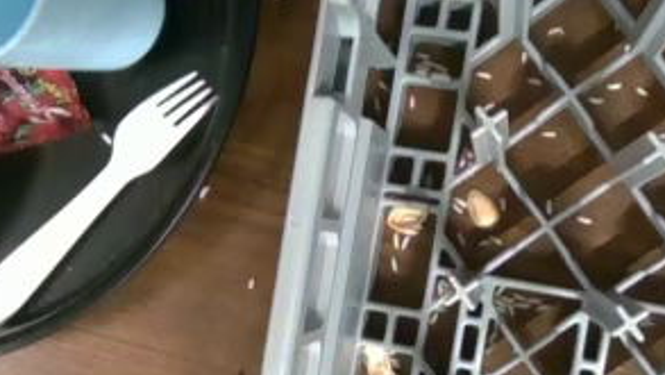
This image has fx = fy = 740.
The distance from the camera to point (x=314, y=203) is 239 mm.
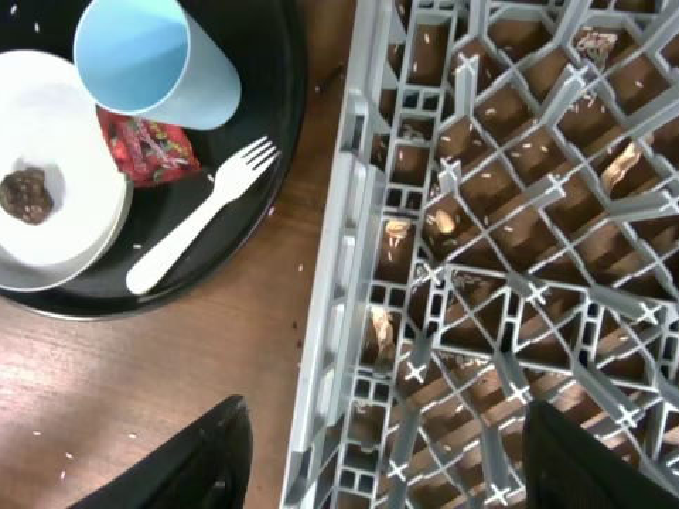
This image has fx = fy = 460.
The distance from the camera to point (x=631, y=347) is 275 mm.
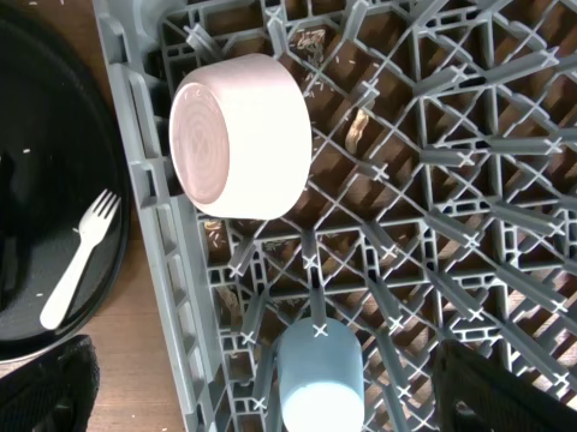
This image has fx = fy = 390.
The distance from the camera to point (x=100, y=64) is 341 mm.
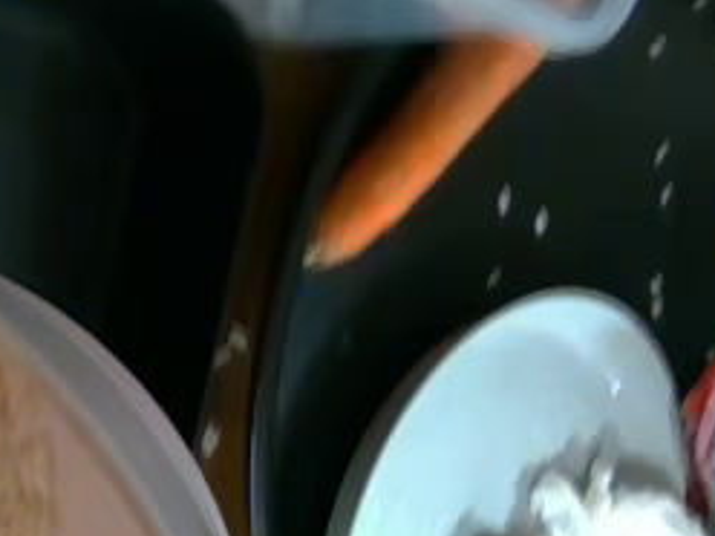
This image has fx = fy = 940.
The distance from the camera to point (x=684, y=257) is 408 mm.
